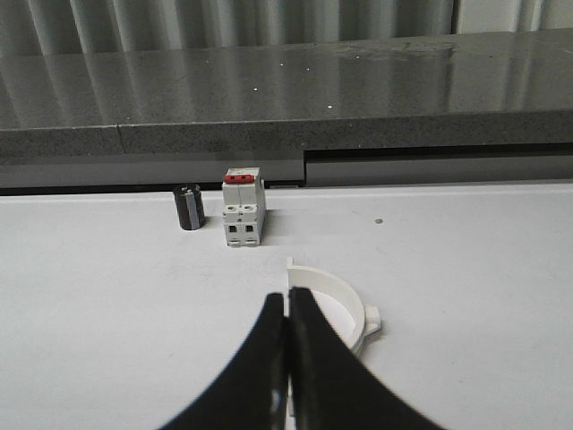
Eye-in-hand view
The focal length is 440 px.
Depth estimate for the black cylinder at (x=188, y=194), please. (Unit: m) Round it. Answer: 0.49
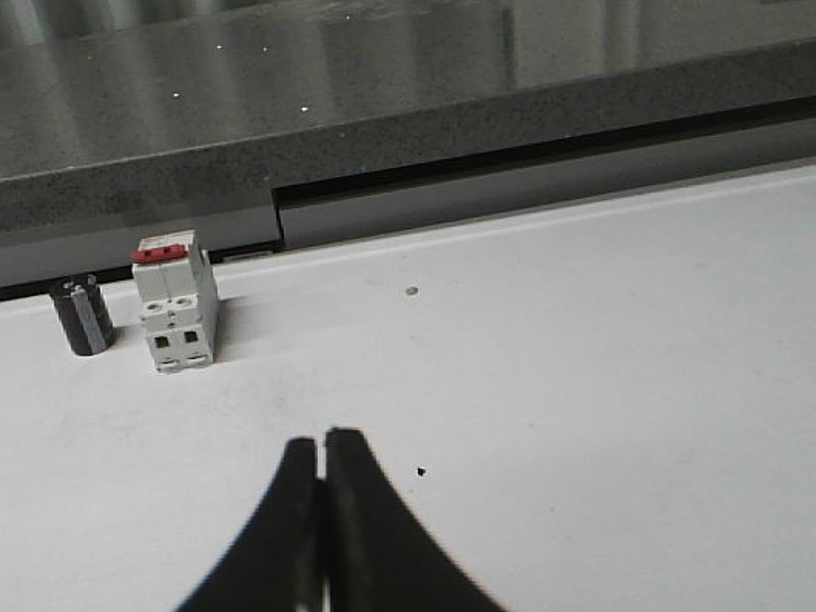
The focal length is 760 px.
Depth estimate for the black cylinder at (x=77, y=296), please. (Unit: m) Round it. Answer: 0.48
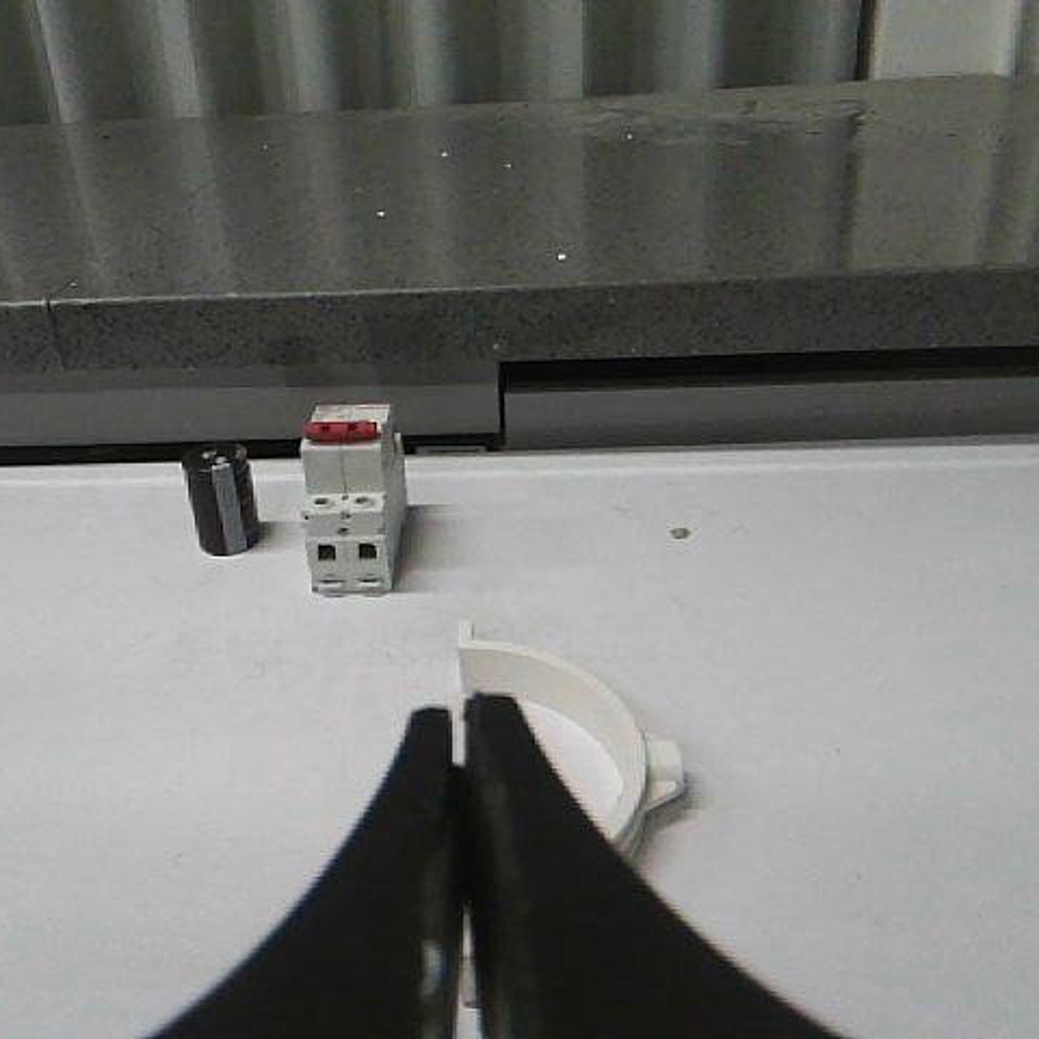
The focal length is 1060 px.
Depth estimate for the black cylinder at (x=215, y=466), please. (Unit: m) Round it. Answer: 0.49
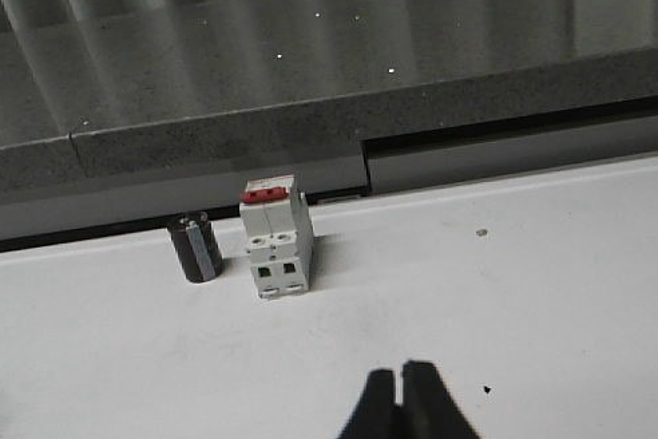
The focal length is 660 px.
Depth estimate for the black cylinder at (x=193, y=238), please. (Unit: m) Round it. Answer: 0.48
